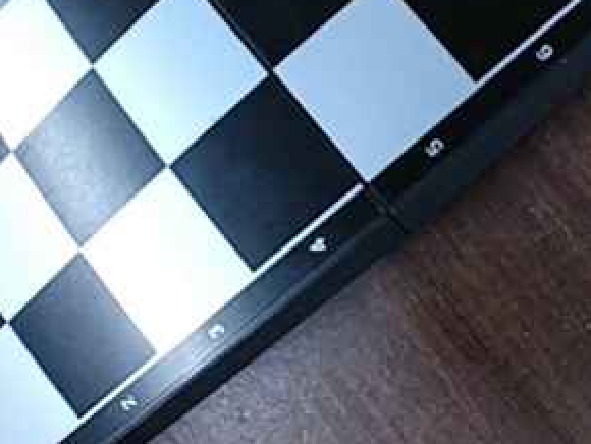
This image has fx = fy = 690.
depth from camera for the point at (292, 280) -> 15.4 centimeters
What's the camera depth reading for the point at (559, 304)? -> 15.7 centimeters
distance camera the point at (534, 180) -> 15.6 centimeters
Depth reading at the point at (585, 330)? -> 15.6 centimeters
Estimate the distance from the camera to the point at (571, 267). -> 15.6 centimeters
